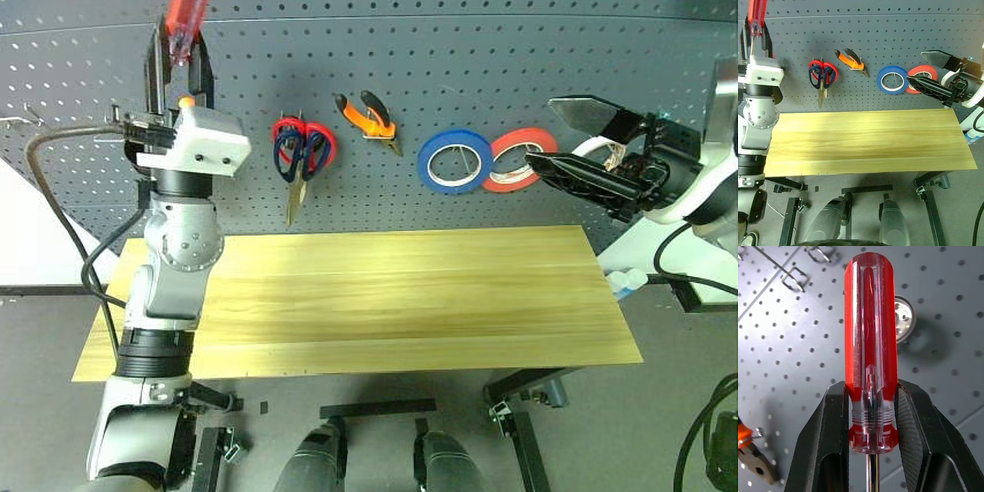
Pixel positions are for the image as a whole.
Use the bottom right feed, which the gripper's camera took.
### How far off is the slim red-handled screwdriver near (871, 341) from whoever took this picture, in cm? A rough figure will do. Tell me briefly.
Along the camera's viewing axis, the slim red-handled screwdriver near (871, 341) is 9 cm out.

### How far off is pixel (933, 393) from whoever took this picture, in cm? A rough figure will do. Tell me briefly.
Along the camera's viewing axis, pixel (933, 393) is 20 cm out.

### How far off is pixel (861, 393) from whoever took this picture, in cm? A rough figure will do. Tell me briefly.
Along the camera's viewing axis, pixel (861, 393) is 9 cm out.

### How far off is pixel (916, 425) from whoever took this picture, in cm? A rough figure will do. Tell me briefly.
Along the camera's viewing axis, pixel (916, 425) is 7 cm out.

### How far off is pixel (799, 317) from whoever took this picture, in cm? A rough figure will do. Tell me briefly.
Along the camera's viewing axis, pixel (799, 317) is 27 cm out.

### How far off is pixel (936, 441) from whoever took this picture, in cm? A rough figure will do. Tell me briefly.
Along the camera's viewing axis, pixel (936, 441) is 6 cm out.

